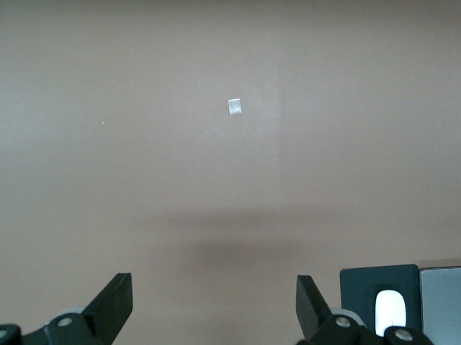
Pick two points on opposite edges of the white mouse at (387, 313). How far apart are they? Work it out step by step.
Actual size ≈ 6.0 cm
Edges: (375, 313), (405, 313)
Size in pixels = 405 - 375 = 30 px
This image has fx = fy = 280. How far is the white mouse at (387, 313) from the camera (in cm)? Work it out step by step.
Depth = focal length × actual size / size in pixels = 280 × 6.0 / 30 = 56.0 cm
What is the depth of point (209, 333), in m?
0.617
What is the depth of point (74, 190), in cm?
60.5
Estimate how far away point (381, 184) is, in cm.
57.0
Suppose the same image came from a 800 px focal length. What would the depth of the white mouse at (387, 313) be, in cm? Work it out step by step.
Depth = focal length × actual size / size in pixels = 800 × 6.0 / 30 = 160.0 cm
